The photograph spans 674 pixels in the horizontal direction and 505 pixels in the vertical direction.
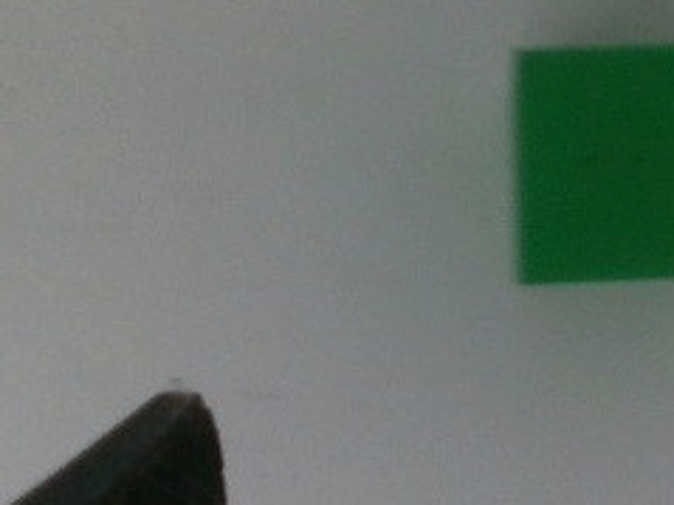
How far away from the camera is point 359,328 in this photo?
0.31m

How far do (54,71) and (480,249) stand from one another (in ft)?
0.36

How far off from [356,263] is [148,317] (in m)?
0.05

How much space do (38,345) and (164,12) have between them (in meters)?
0.08

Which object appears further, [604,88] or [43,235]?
[43,235]

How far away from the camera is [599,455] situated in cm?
30.5

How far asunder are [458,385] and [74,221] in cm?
9.9

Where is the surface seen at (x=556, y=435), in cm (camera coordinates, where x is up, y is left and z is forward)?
(-4.4, -5.3, 30.6)

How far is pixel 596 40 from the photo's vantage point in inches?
12.05

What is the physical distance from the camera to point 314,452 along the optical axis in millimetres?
313

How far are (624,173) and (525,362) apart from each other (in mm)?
68

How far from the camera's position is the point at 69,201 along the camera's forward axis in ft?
1.05

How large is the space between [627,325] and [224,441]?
0.327ft

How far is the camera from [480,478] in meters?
0.31

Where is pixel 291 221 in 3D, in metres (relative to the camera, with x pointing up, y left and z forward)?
(0.008, 0.011, 0.313)

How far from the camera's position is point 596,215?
0.842ft

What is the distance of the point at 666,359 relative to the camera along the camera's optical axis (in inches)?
11.95

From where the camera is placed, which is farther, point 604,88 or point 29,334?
point 29,334

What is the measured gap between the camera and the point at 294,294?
31.3 cm

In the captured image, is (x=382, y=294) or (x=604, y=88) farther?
(x=382, y=294)

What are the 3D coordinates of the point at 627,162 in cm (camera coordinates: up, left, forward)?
(1.8, -5.9, 25.5)
